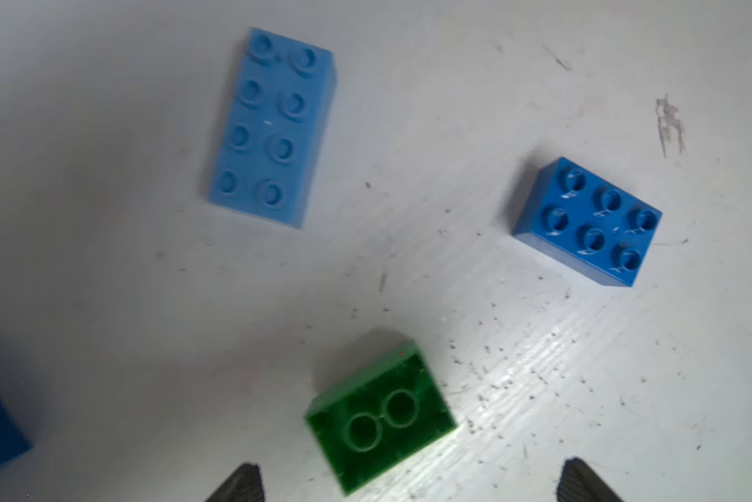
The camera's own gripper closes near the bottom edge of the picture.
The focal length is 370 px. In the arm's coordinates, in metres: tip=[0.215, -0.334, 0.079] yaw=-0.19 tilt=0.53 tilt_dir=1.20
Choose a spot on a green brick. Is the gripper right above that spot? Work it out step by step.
Green brick: at (383, 413)
Where the gripper would land: (393, 417)
Gap right in the picture ≈ -0.003 m
Gap up in the picture ≈ 0.001 m
Picture right, in the arm's axes = (cos(yaw), sin(yaw)) = (cos(-0.19), sin(-0.19)) = (0.982, -0.189)
Picture up, in the arm's axes = (-sin(yaw), cos(yaw)) = (0.189, 0.982)
Move = gap right · picture right + gap up · picture up = -0.003 · (0.982, -0.189) + 0.001 · (0.189, 0.982) = (-0.003, 0.002) m
Target = tip + move = (0.215, -0.334) + (-0.003, 0.002) = (0.212, -0.332) m
Distance to move = √((-0.003)² + 0.002²) = 0.004 m
Lined up (within 0.02 m)? 0.004 < 0.02, so yes
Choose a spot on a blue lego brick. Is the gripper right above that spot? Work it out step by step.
Blue lego brick: at (287, 74)
Where the gripper would land: (393, 417)
Gap right in the picture ≈ -0.040 m
Gap up in the picture ≈ 0.121 m
Picture right, in the arm's axes = (cos(yaw), sin(yaw)) = (cos(-0.19), sin(-0.19)) = (0.982, -0.189)
Picture up, in the arm's axes = (-sin(yaw), cos(yaw)) = (0.189, 0.982)
Move = gap right · picture right + gap up · picture up = -0.040 · (0.982, -0.189) + 0.121 · (0.189, 0.982) = (-0.016, 0.126) m
Target = tip + move = (0.215, -0.334) + (-0.016, 0.126) = (0.199, -0.208) m
Distance to move = √((-0.016)² + 0.126²) = 0.127 m
Lined up (within 0.02 m)? 0.127 ≥ 0.02, so no
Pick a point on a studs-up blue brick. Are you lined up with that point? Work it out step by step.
Studs-up blue brick: at (585, 222)
Where the gripper would land: (393, 417)
Gap right in the picture ≈ 0.076 m
Gap up in the picture ≈ 0.069 m
Picture right, in the arm's axes = (cos(yaw), sin(yaw)) = (cos(-0.19), sin(-0.19)) = (0.982, -0.189)
Picture up, in the arm's axes = (-sin(yaw), cos(yaw)) = (0.189, 0.982)
Move = gap right · picture right + gap up · picture up = 0.076 · (0.982, -0.189) + 0.069 · (0.189, 0.982) = (0.088, 0.053) m
Target = tip + move = (0.215, -0.334) + (0.088, 0.053) = (0.303, -0.281) m
Distance to move = √(0.088² + 0.053²) = 0.103 m
Lined up (within 0.02 m)? 0.103 ≥ 0.02, so no
